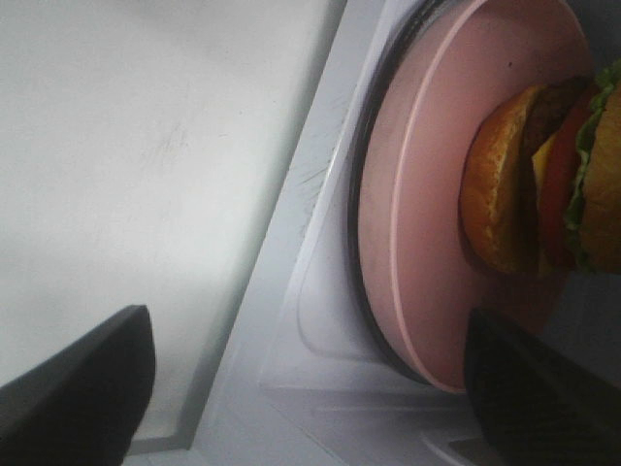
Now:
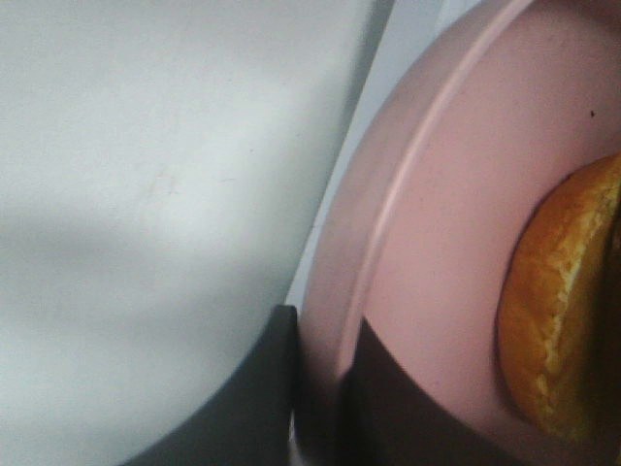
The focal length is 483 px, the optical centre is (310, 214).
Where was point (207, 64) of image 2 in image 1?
[207, 45]
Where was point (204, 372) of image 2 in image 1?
[206, 286]
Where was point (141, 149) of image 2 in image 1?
[161, 110]
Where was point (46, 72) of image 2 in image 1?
[95, 48]
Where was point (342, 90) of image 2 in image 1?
[304, 68]
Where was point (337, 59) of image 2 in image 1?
[300, 44]
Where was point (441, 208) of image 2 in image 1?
[385, 145]
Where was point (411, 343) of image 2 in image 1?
[368, 235]
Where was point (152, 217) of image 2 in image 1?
[169, 163]
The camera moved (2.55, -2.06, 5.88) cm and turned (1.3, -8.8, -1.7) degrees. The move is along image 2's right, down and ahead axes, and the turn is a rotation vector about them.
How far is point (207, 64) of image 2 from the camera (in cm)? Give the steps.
Match in image 1: (207, 45)
Lens distortion: small
Without the rotation = (207, 45) rotated by (-1.3, 8.8, 1.7) degrees = (288, 59)
Shift in x = 288 - 207 = 81 px
Pixels from centre = 288 - 310 = -22 px
Depth = (focal length * move right - pixels from centre * move ahead) / shift = (483 * 2.55 - (-22) * 5.88) / 81 = (1231.65 - (-129.36)) / 81 = 1361.01 / 81 = 16.8 cm
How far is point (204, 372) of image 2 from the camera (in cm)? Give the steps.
Match in image 1: (206, 286)
Lens distortion: small
Without the rotation = (206, 286) rotated by (-1.3, 8.8, 1.7) degrees = (279, 294)
Shift in y = 294 - 372 = -78 px
Pixels from centre = 294 - 214 = 80 px
Depth = (focal length * move down - pixels from centre * move ahead) / shift = (483 * (-2.06) - 80 * 5.88) / (-78) = (-994.98 - 470.4) / (-78) = -1465.38 / (-78) = 18.8 cm
